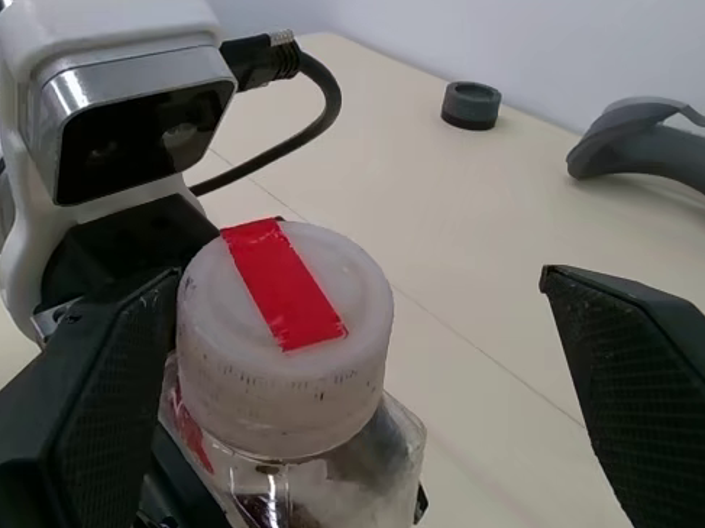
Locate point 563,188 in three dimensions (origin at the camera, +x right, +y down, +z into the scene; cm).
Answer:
(19.7, -7.1, 54.7)

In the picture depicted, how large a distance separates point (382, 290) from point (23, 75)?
80 millimetres

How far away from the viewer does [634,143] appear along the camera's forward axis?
53.4 centimetres

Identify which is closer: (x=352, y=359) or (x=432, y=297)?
(x=352, y=359)

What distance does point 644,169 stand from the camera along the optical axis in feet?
1.78

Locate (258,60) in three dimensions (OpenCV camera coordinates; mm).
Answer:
(-27, -58, 157)

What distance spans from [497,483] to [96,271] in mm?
222

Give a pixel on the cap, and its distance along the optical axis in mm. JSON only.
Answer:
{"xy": [283, 314], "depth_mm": 99}

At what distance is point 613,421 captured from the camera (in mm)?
86

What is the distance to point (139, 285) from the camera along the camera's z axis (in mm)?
85

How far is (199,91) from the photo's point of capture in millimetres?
118

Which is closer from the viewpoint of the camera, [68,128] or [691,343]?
[691,343]

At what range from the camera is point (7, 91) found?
4.38 inches

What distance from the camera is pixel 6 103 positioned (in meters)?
0.11

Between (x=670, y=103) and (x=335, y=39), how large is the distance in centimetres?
49.3

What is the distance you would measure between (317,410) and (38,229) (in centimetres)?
9.6

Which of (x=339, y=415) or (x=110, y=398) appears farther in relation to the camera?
(x=339, y=415)

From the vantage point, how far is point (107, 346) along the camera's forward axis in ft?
0.23
